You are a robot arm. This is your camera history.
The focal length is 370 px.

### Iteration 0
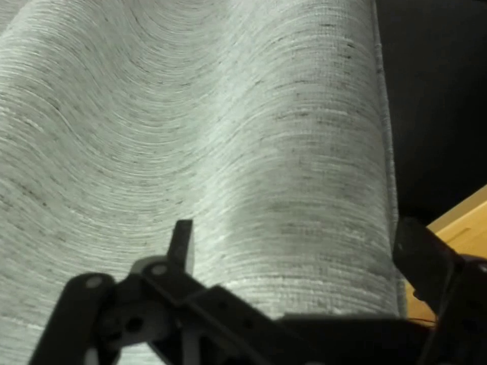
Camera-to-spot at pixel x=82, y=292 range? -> 0.101 m
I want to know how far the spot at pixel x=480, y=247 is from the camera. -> 1.229 m
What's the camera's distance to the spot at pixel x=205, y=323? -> 0.087 m
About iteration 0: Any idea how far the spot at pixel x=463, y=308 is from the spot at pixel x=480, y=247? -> 1.346 m

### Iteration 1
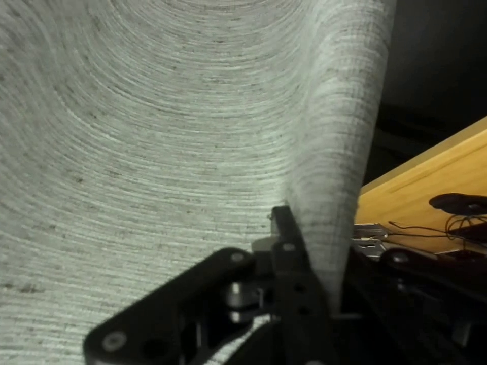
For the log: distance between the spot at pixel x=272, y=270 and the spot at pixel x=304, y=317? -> 0.027 m
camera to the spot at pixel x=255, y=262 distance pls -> 0.126 m

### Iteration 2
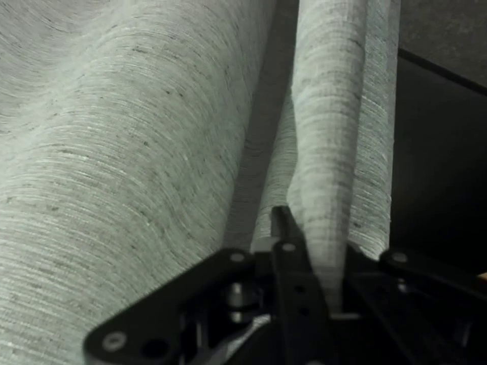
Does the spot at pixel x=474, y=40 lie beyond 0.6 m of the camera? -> yes

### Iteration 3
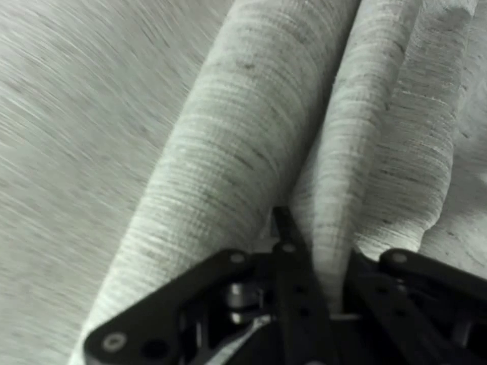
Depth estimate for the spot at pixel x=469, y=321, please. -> 0.105 m
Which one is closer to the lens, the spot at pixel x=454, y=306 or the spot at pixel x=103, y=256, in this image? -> the spot at pixel x=454, y=306
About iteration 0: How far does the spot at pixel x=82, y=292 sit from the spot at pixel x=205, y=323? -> 0.039 m

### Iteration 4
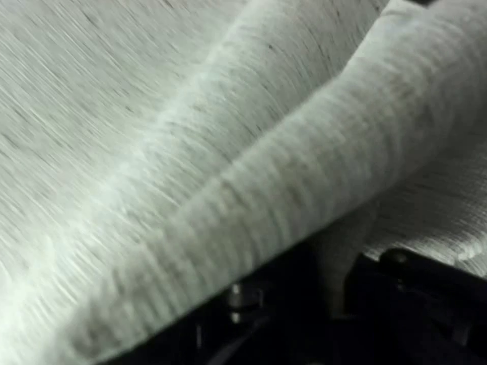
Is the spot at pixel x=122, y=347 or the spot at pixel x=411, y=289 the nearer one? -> the spot at pixel x=122, y=347
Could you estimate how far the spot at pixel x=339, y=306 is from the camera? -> 0.110 m
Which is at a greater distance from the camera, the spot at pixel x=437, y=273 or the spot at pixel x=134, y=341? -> the spot at pixel x=437, y=273
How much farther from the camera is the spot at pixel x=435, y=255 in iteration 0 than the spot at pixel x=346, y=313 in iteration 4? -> 0.028 m
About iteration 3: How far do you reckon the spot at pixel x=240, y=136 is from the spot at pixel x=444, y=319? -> 0.090 m
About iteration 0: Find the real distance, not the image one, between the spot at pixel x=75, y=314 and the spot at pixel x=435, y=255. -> 0.117 m
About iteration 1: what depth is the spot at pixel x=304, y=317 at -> 0.088 m
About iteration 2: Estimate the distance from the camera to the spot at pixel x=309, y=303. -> 0.093 m
